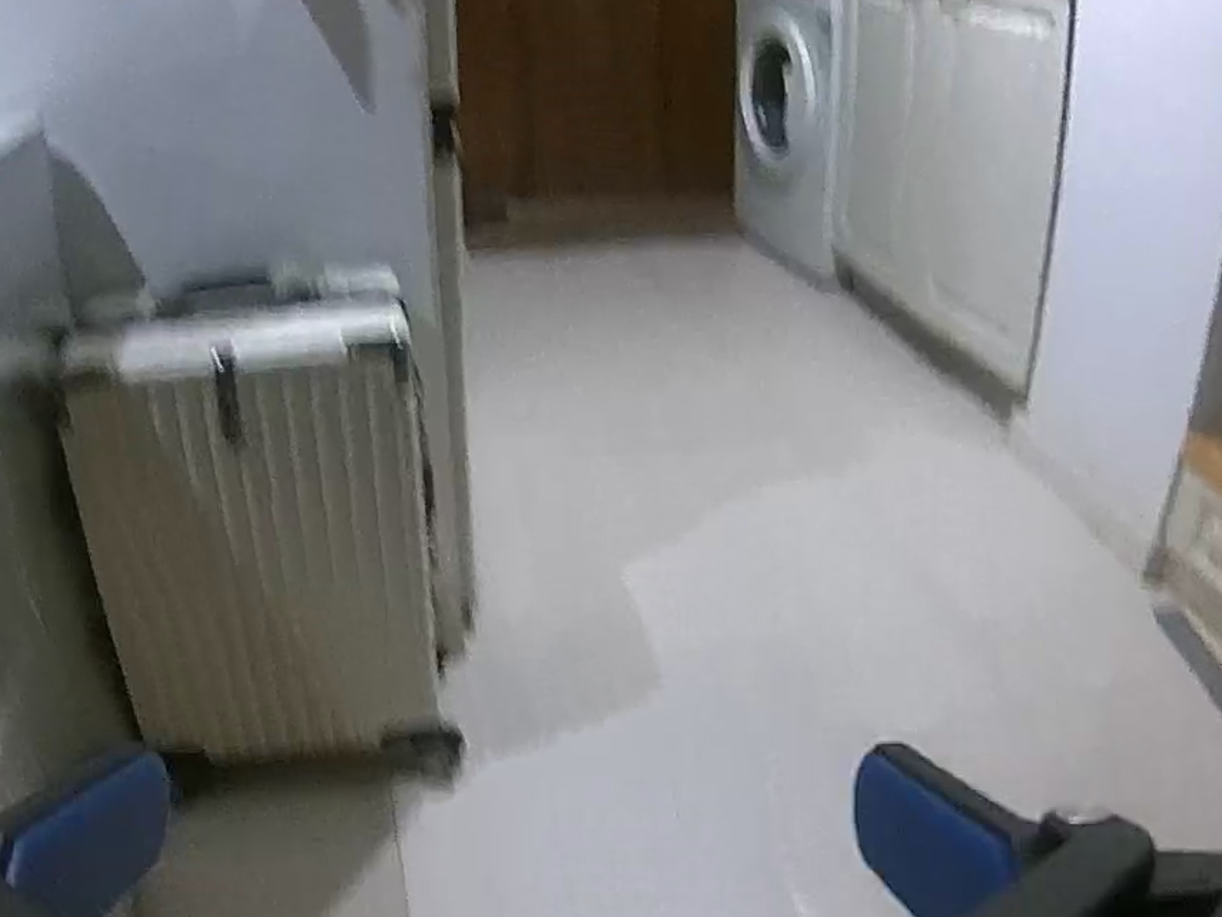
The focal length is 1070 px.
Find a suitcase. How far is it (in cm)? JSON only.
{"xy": [245, 429], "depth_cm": 95.2}
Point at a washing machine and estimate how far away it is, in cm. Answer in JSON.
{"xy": [793, 93], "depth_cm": 253.1}
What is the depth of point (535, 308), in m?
2.54
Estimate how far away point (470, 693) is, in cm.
133.2
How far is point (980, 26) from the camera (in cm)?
171.6
